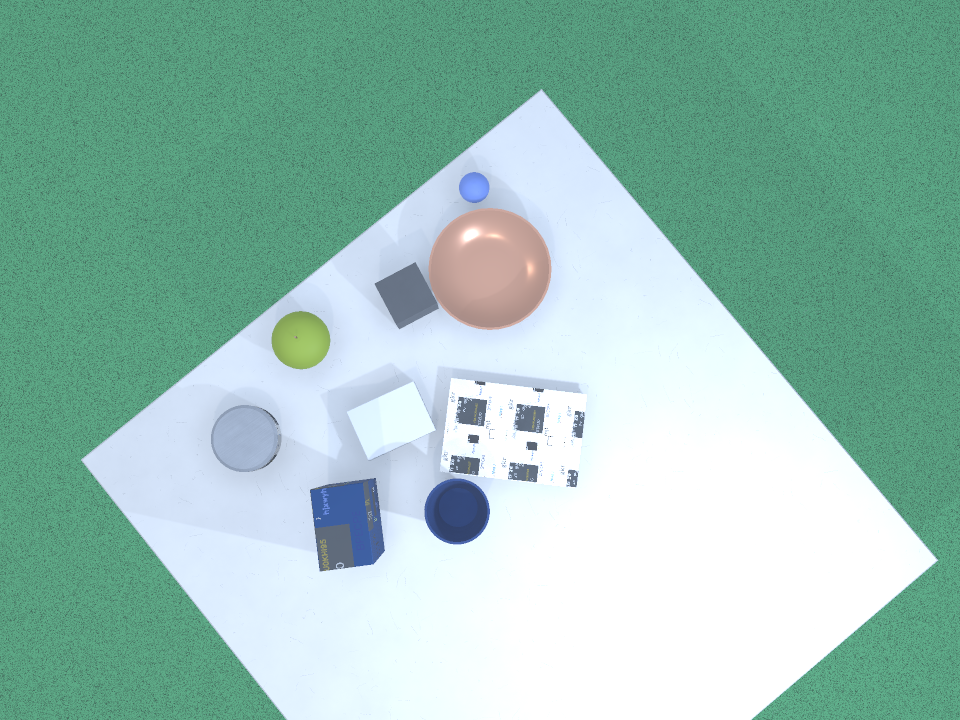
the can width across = 0.09 m
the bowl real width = 0.16 m
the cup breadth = 0.08 m
